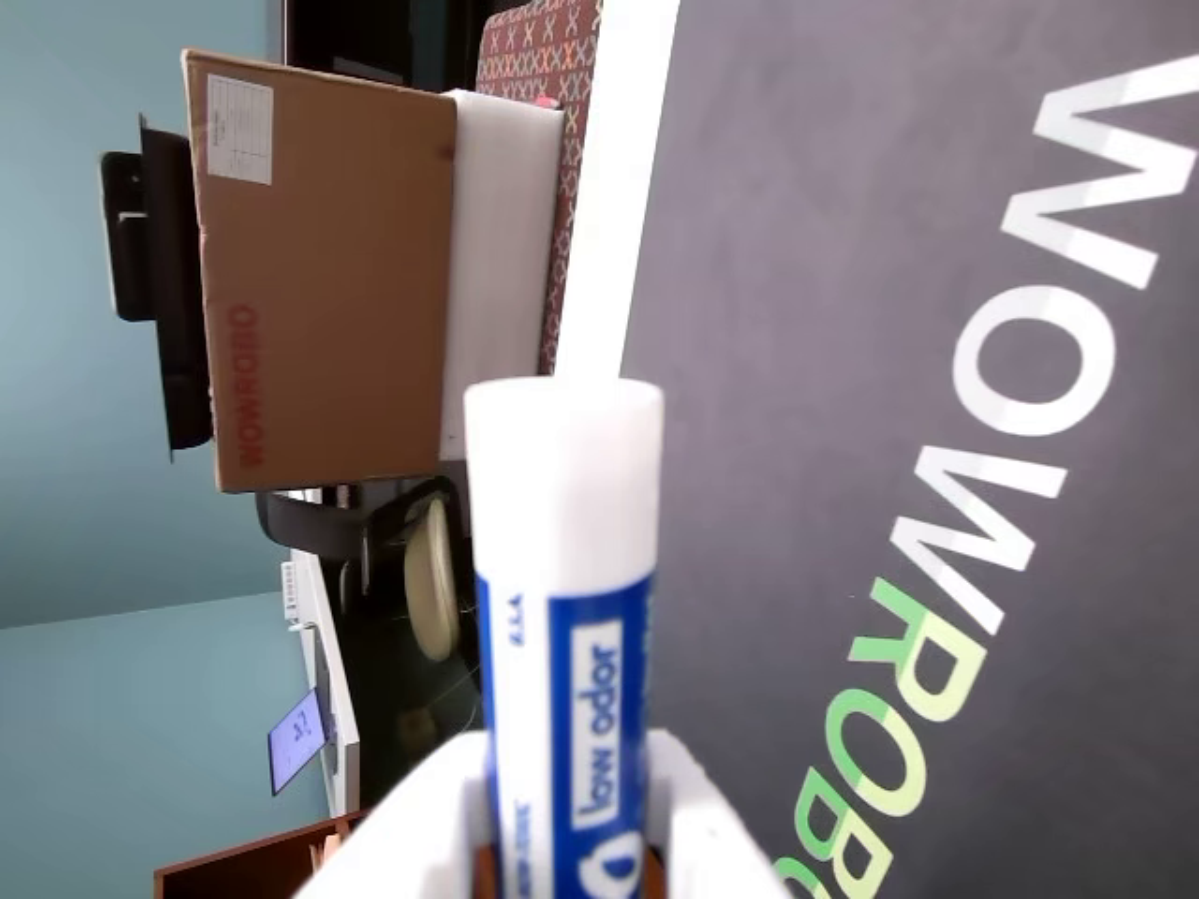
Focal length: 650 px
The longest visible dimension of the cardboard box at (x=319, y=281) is 41 cm.
